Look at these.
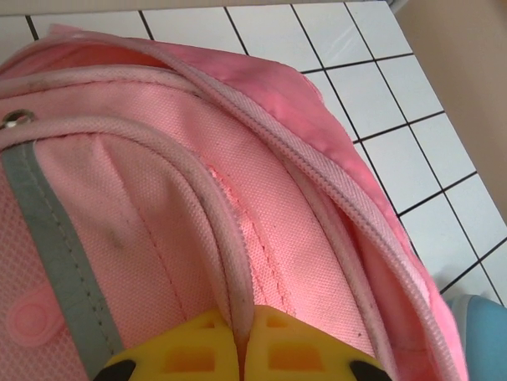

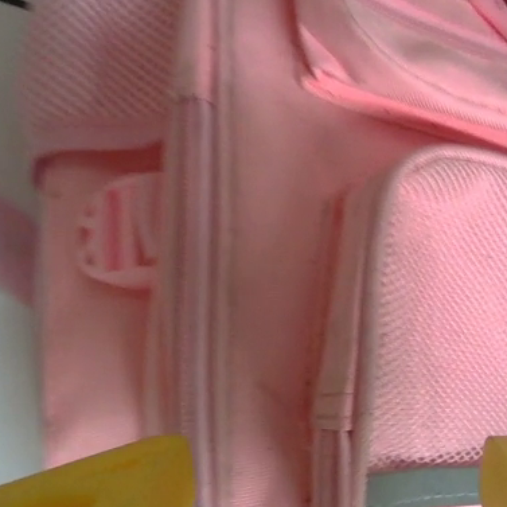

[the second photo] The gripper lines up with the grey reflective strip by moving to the right.
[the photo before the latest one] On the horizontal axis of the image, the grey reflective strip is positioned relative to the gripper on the left.
